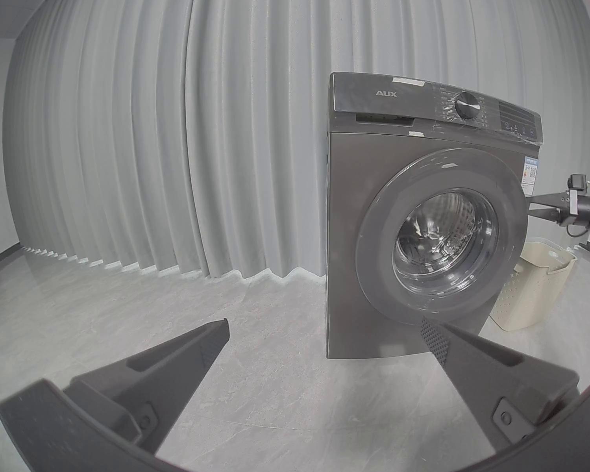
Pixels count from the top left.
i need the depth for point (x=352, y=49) Depth: 64.4 centimeters.
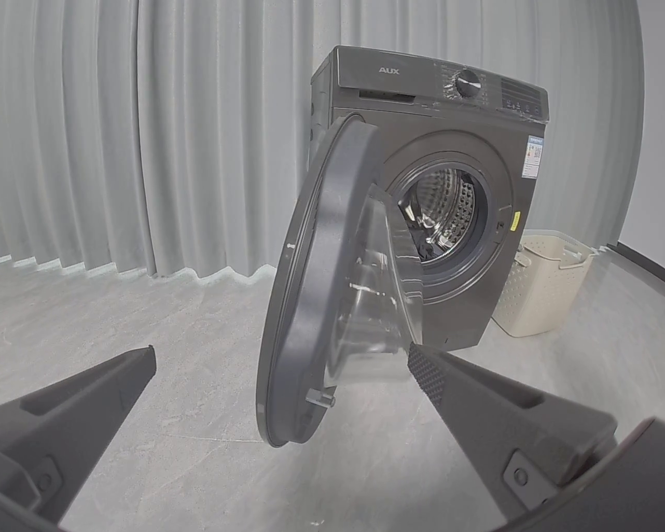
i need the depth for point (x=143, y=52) Depth: 61.2 centimeters.
